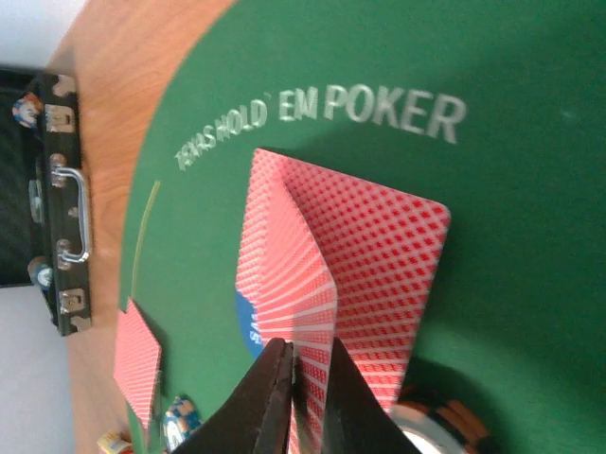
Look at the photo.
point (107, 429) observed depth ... 445mm
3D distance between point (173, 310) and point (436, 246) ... 193mm
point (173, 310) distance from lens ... 237mm
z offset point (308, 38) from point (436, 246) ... 30mm
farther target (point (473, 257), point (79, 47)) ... point (79, 47)
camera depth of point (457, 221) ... 90mm
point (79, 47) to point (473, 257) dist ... 439mm
